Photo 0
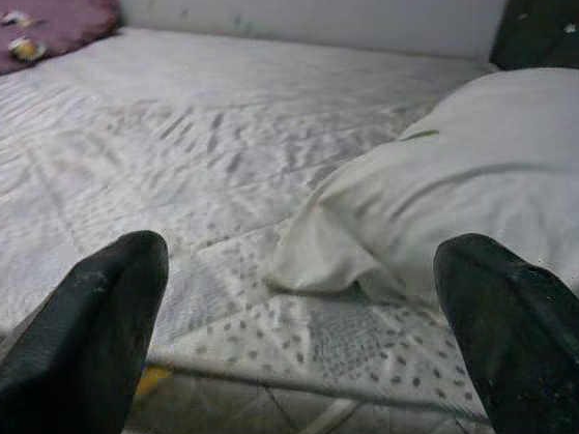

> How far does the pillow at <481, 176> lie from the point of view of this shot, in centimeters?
36.3cm
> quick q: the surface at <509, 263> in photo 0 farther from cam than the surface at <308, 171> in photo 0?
no
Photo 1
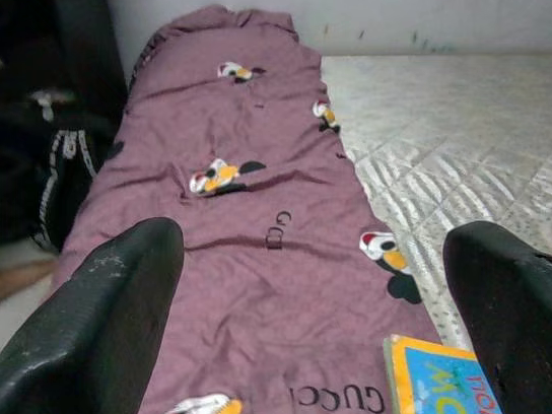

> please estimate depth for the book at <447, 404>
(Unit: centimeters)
39.0cm
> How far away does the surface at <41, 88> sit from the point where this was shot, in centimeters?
102.3cm
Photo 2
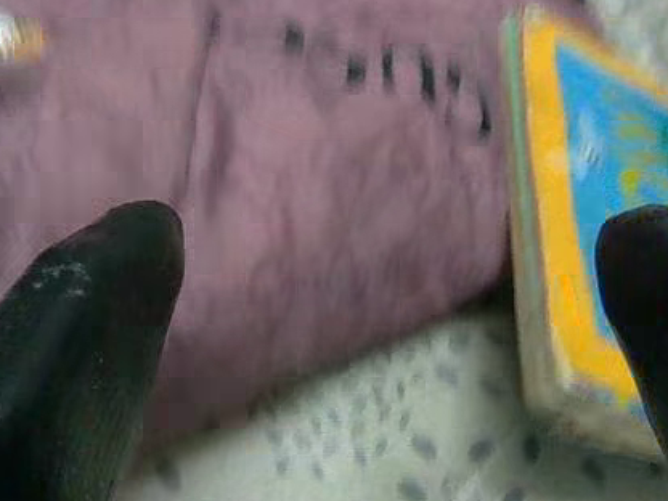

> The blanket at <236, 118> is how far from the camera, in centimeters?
15.0cm
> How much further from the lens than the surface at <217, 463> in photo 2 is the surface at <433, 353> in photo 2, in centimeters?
2.9cm
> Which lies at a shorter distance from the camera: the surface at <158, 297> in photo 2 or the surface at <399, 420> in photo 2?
the surface at <158, 297> in photo 2
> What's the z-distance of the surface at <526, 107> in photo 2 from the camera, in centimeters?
21.5cm
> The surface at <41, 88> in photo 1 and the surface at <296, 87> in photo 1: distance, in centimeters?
62.0cm
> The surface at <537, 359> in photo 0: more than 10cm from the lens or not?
no
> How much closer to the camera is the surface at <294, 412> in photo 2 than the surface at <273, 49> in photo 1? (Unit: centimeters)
100.8cm
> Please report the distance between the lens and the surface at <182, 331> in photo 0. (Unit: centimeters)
36.7cm
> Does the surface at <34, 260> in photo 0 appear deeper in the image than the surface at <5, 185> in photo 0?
no
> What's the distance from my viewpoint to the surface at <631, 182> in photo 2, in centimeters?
21.7cm
